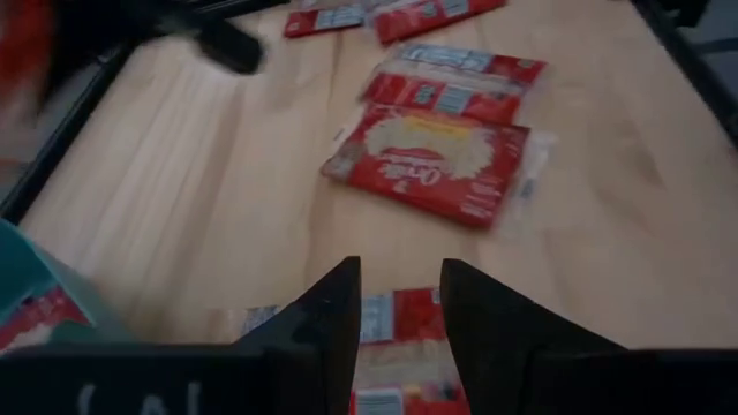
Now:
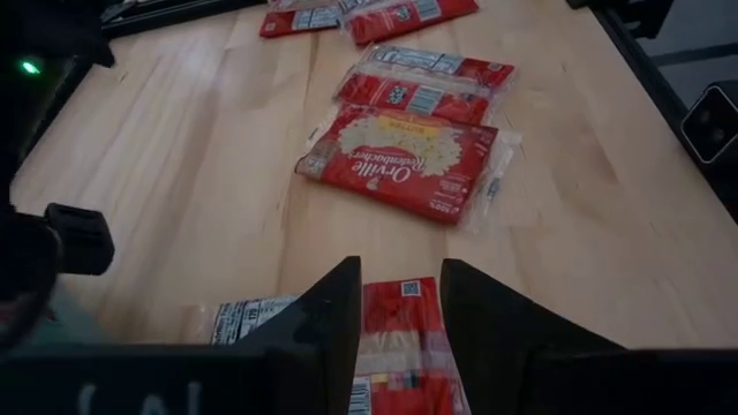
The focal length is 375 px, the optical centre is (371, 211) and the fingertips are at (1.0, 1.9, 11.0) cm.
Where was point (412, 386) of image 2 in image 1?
[447, 399]
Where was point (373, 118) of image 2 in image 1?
[399, 118]
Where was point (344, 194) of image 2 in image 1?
[371, 196]
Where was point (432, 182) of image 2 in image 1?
[463, 185]
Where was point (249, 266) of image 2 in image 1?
[276, 270]
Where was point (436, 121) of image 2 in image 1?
[466, 121]
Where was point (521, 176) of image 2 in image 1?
[557, 178]
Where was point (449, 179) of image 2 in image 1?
[480, 181]
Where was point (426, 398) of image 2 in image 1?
[459, 410]
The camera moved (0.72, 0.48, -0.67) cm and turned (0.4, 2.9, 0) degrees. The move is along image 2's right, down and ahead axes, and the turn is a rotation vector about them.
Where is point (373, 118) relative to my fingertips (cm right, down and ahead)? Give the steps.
Match in image 1: (399, 118)
Lens distortion: small
With the camera's turn undone = (399, 118) rotated by (-0.4, -2.9, 0) degrees = (380, 121)
Shift in x = 380 - 373 = 7 px, too small to triangulate
Depth ≈ 35.6 cm
Right of the camera = (x - centre x) · depth / focal length = (373 - 371) · 35.6 / 375 = 0.2 cm
Down from the camera = (y - centre y) · depth / focal length = (118 - 211) · 35.6 / 375 = -8.8 cm
Offset = (right, down, depth) - fingertips = (0.2, -8.8, 35.6) - (1.0, 1.9, 11.0) = (-0.8, -10.7, 24.6) cm
Between the fingers? no
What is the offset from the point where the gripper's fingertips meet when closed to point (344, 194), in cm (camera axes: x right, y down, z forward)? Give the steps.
Match in image 1: (371, 196)
Lens distortion: small
With the camera's turn undone = (371, 196) rotated by (-0.4, -2.9, 0) degrees = (352, 199)
Shift in x = 352 - 344 = 8 px, too small to triangulate
Depth ≈ 33.0 cm
Right of the camera = (x - centre x) · depth / focal length = (344 - 371) · 33.0 / 375 = -2.4 cm
Down from the camera = (y - centre y) · depth / focal length = (194 - 211) · 33.0 / 375 = -1.5 cm
Offset = (right, down, depth) - fingertips = (-2.4, -1.5, 33.0) - (1.0, 1.9, 11.0) = (-3.4, -3.4, 22.0) cm
Between the fingers? no
